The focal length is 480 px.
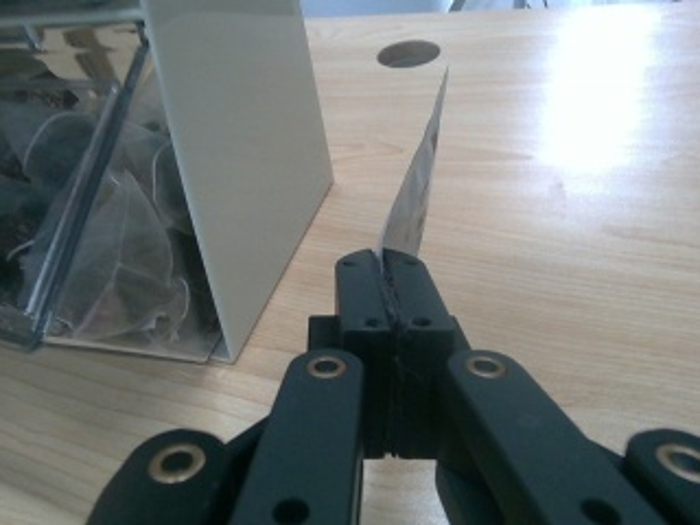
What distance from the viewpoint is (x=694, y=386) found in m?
0.167

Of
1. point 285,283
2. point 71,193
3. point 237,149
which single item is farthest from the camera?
point 285,283

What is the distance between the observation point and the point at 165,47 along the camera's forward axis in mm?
136

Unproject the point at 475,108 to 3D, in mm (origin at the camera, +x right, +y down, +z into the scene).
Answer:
(81, -99, 307)

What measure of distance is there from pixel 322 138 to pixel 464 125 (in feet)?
0.319

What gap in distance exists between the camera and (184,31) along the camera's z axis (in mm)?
143

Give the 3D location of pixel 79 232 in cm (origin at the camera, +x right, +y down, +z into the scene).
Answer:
(-7.1, -0.8, 12.2)

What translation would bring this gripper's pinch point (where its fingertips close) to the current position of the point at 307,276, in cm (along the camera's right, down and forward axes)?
(-2.6, 0.0, 11.4)

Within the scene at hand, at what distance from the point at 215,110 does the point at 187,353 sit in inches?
3.61

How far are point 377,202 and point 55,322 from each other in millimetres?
171

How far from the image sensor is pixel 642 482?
54 millimetres

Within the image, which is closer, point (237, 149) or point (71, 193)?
point (71, 193)

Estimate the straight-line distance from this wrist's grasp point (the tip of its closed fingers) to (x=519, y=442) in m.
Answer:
0.061

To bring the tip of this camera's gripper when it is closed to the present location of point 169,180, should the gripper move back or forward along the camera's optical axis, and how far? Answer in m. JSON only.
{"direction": "forward", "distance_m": 0.051}

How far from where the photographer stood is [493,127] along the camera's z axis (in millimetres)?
289

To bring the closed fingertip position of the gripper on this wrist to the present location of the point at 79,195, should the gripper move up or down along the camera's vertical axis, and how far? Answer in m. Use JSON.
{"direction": "up", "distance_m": 0.024}

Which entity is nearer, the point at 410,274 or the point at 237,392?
the point at 410,274

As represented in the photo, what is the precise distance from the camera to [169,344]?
17.1cm

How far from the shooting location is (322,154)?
25.6cm

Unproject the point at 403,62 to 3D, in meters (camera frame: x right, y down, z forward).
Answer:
(0.041, -0.156, 0.369)

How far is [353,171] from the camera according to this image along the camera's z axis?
0.280 metres

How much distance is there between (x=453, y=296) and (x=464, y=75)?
0.663 ft

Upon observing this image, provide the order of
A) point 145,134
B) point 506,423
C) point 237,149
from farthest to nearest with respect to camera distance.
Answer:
1. point 237,149
2. point 145,134
3. point 506,423

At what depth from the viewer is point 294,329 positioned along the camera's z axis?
0.207m

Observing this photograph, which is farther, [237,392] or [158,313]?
[237,392]

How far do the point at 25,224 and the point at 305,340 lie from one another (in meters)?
0.113

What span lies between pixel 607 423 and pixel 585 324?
4.0cm
